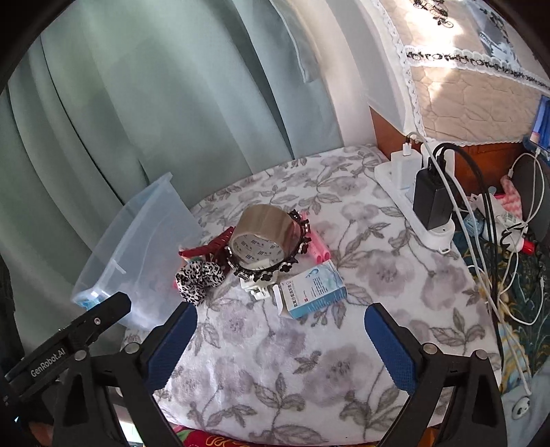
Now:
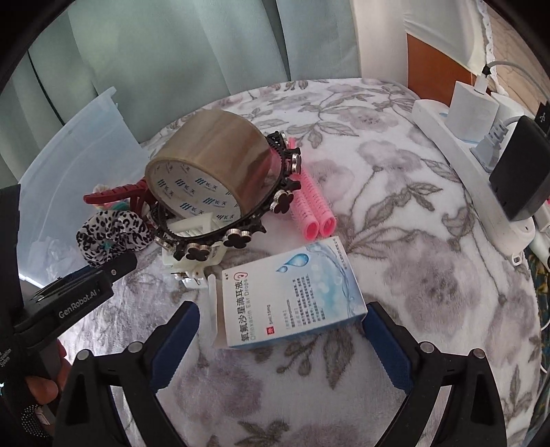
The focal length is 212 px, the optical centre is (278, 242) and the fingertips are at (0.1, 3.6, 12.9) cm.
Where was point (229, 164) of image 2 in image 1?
[275, 232]
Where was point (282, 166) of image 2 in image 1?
[301, 230]
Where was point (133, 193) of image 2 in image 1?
[207, 251]
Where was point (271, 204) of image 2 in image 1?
[298, 250]
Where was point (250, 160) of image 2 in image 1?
[285, 229]
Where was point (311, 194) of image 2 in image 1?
[317, 242]
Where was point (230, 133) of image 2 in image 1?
[271, 216]
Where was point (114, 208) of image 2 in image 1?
[197, 260]
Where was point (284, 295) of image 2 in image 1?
[310, 286]
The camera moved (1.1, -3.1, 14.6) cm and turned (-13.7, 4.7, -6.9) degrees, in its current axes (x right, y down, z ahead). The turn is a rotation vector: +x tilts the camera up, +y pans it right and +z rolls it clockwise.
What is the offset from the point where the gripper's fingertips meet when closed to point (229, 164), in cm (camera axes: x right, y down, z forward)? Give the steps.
In image 1: (275, 232)
Lens distortion: too large to triangulate
Depth by eye ≈ 11.6 cm
Right of the camera ≈ -2.9 cm
Down from the camera ≈ -4.6 cm
Offset = (right, down, depth) - fingertips = (-2.9, -4.6, 11.6) - (0.1, 3.6, 12.9) = (-3.0, -8.2, -1.3) cm
Between the fingers? no
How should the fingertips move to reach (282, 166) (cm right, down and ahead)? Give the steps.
In image 1: (301, 230)
Lens distortion: too large to triangulate
Depth by eye ≈ 14.0 cm
Right of the camera ≈ 0.3 cm
Down from the camera ≈ -5.2 cm
Offset = (right, down, depth) - fingertips = (0.3, -5.2, 14.0) - (0.1, 3.6, 12.9) = (0.2, -8.8, 1.1) cm
Between the fingers? no
